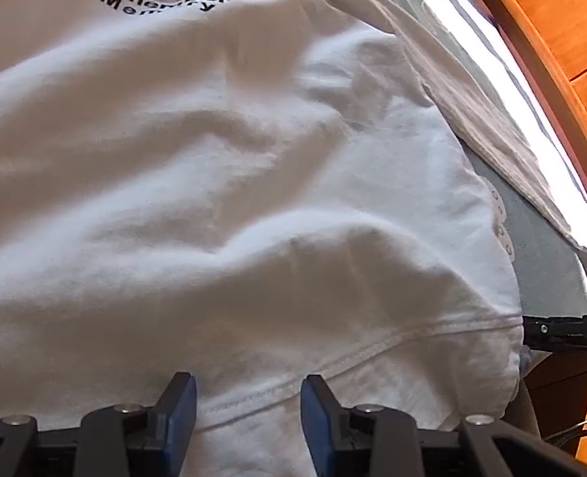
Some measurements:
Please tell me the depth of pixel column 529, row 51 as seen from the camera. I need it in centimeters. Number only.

84.8

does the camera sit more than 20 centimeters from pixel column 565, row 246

Yes

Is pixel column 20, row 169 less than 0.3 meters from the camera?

Yes

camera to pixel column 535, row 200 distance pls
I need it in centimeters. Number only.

51.8

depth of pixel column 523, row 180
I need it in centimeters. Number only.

52.0

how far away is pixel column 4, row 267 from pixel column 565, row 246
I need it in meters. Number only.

0.591

